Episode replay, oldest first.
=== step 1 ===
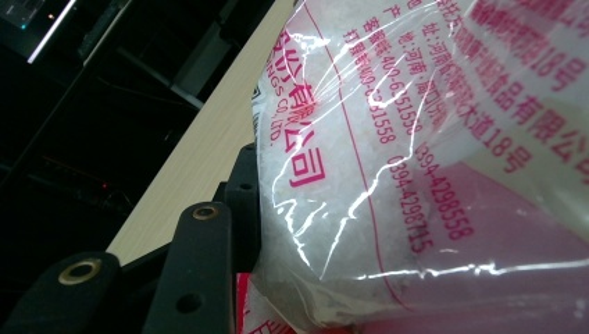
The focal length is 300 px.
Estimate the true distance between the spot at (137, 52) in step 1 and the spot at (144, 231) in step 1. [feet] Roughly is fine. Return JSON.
{"answer_ft": 4}
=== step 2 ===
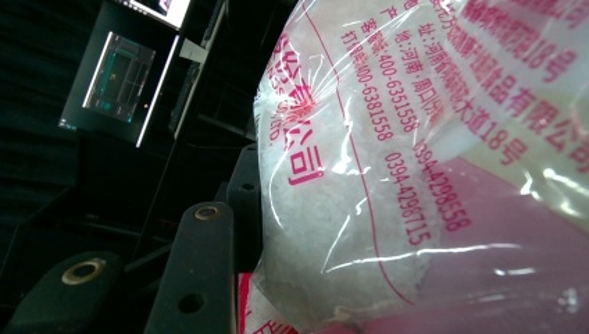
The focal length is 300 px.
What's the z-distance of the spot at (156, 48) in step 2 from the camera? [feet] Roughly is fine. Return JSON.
{"answer_ft": 5}
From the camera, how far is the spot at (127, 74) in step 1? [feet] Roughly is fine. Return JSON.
{"answer_ft": 5}
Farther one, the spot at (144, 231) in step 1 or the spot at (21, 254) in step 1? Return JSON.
{"answer": "spot at (21, 254) in step 1"}
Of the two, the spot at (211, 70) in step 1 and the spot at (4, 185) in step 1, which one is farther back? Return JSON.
{"answer": "spot at (211, 70) in step 1"}
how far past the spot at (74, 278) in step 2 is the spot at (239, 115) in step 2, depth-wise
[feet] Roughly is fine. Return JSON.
{"answer_ft": 5}
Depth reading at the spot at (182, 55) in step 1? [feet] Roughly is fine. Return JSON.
{"answer_ft": 5}
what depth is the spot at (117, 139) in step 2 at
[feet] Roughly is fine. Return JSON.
{"answer_ft": 5}
